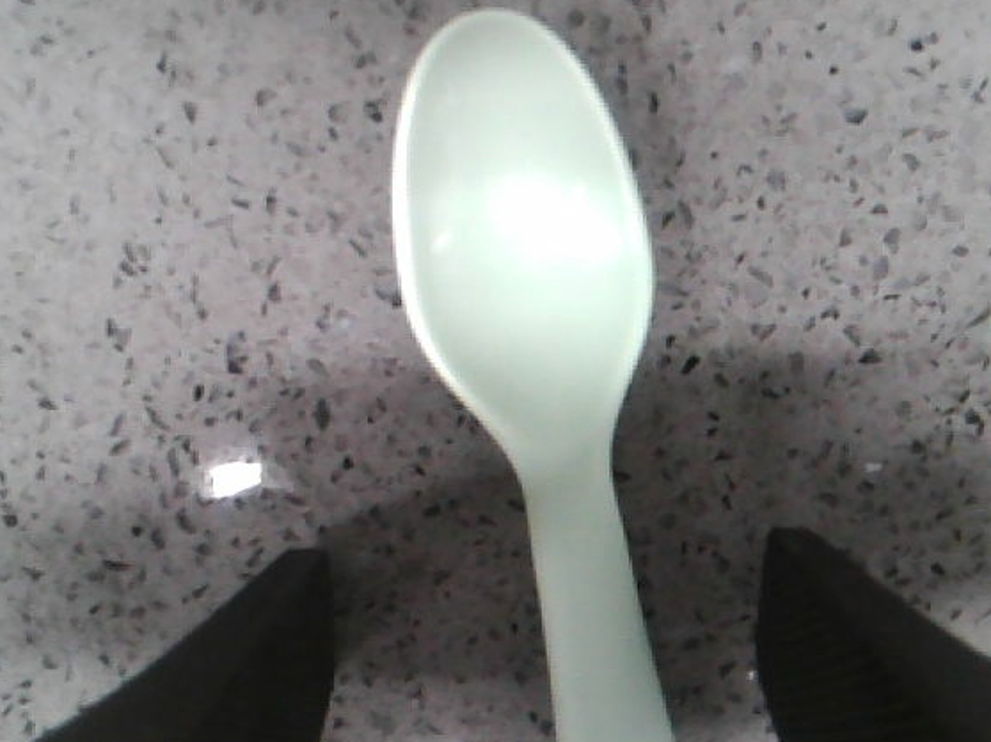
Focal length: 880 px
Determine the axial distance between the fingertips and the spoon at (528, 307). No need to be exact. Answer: 0.01 m or so.
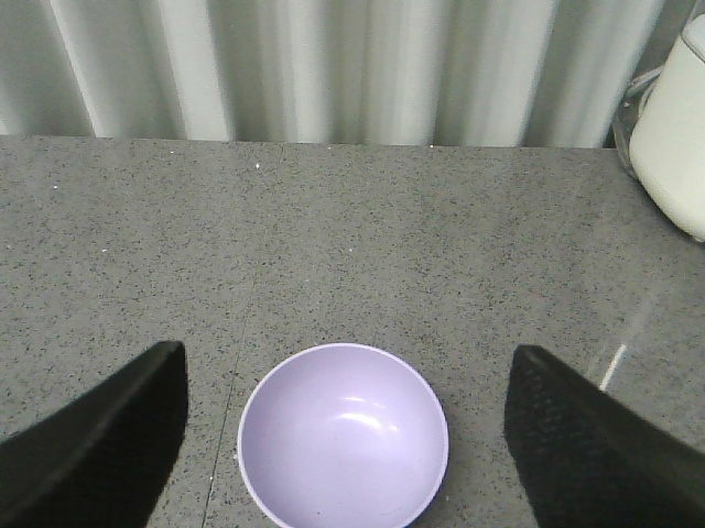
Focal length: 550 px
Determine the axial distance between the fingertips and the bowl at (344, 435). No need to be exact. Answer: 0.22 m or so.
